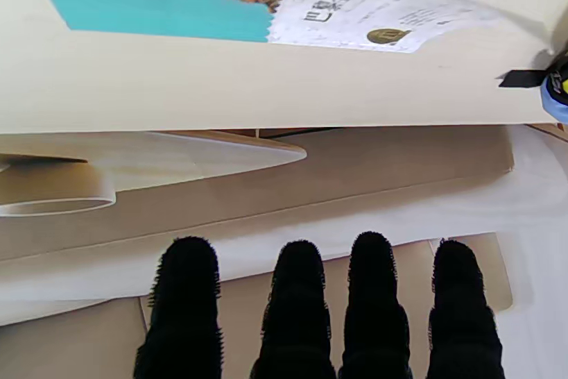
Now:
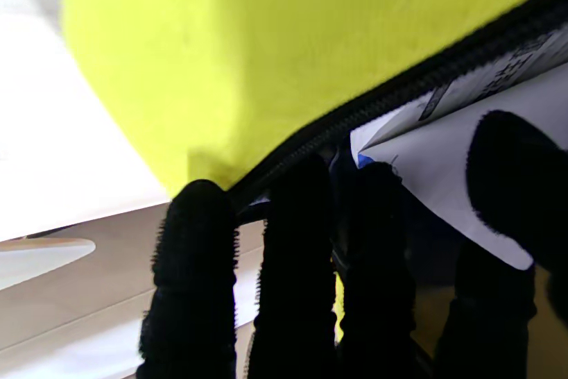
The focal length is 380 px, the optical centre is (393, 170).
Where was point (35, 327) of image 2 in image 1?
[260, 207]
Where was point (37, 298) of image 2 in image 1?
[263, 185]
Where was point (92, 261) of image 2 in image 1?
[303, 166]
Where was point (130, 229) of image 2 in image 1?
[331, 147]
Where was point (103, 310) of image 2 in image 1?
[310, 205]
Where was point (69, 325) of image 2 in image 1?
[285, 211]
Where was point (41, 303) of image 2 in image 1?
[266, 190]
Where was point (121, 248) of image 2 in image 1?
[325, 161]
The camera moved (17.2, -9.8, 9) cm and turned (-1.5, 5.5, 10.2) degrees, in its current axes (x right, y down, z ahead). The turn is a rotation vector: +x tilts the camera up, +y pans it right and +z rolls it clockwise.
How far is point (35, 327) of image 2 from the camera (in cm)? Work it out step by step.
Match in image 1: (260, 207)
Lens distortion: too large to triangulate
Depth ≈ 40.4 cm
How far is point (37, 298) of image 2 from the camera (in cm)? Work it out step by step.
Match in image 1: (263, 185)
Lens distortion: too large to triangulate
Depth ≈ 41.2 cm
